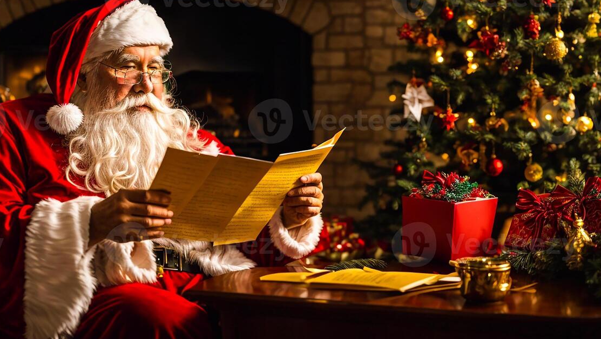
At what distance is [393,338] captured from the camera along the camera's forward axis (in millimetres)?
1605

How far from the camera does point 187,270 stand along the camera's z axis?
7.51 ft

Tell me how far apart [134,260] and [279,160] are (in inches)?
23.2

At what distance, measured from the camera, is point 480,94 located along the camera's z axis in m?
3.59

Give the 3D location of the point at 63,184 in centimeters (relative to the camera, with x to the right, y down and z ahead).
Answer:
(-71, 5, 216)

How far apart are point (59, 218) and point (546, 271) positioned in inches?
48.3

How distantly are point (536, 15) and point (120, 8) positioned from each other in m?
1.94

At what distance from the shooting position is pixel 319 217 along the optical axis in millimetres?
2339

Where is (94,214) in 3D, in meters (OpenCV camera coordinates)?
(-0.53, 0.12, 1.87)

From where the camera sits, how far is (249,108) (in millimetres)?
4739

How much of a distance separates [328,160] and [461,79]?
124cm

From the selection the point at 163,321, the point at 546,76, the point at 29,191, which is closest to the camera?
the point at 163,321

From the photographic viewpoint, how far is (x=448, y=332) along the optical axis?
5.15 feet

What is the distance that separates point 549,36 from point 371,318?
225cm

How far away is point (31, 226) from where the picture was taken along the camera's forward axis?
6.09 ft

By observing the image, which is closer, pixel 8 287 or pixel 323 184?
pixel 8 287

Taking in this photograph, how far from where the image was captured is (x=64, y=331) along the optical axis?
1842mm

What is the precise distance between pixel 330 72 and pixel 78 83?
236 centimetres

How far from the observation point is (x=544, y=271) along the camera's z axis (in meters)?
1.85

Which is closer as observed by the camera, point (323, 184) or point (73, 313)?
point (73, 313)

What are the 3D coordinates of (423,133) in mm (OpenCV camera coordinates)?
(588, -174, 3579)

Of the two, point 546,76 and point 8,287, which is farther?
point 546,76

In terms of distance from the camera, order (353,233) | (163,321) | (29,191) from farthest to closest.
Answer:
(353,233), (29,191), (163,321)
